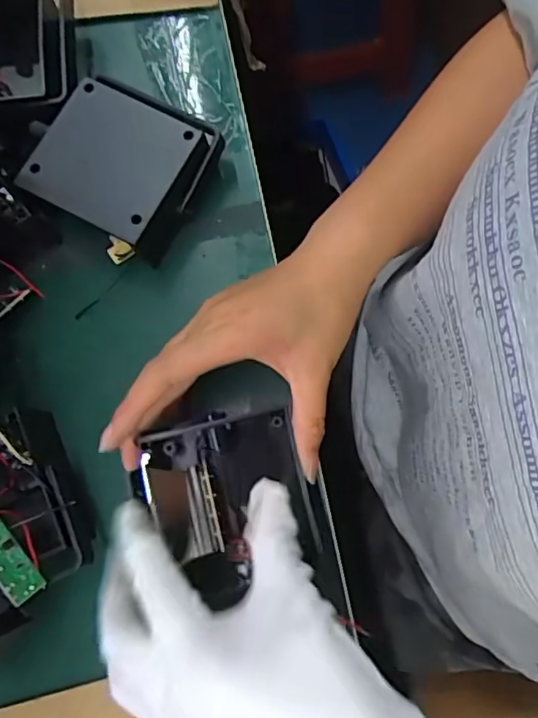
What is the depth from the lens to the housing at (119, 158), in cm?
35.1
